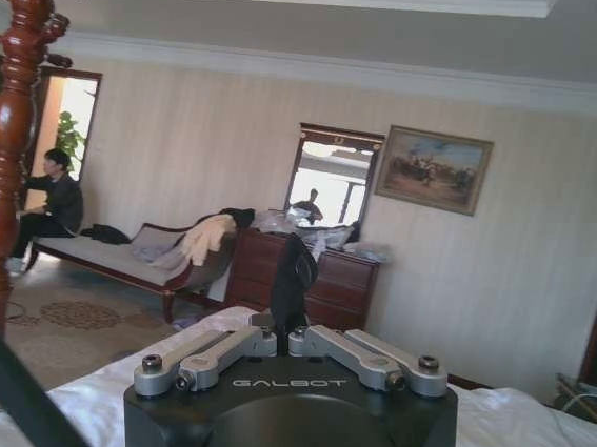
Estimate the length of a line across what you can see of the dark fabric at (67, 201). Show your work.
Actual span ≈ 50.7 cm
Edge pixels: (42, 176), (82, 217)
Span in pixels = √((82 − 42)² + (217 − 176)²) = 57 px
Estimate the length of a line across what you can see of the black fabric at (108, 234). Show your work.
Actual span ≈ 46.3 cm
Edge pixels: (87, 228), (130, 241)
Span in pixels = √((130 − 87)² + (241 − 228)²) = 45 px
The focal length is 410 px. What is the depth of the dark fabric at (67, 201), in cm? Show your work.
Distance = focal length × actual span / span in pixels = 410 × 50.7 / 57 = 364.7 cm
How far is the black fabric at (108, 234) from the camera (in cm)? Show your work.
Distance = focal length × actual span / span in pixels = 410 × 46.3 / 45 = 421.8 cm
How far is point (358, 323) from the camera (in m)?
3.13
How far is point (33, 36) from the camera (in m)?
0.87
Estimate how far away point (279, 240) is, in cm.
335.2
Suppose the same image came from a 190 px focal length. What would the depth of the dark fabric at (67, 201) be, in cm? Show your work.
Distance = focal length × actual span / span in pixels = 190 × 50.7 / 57 = 169.0 cm
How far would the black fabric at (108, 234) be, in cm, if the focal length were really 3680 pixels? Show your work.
Distance = focal length × actual span / span in pixels = 3680 × 46.3 / 45 = 3786.3 cm
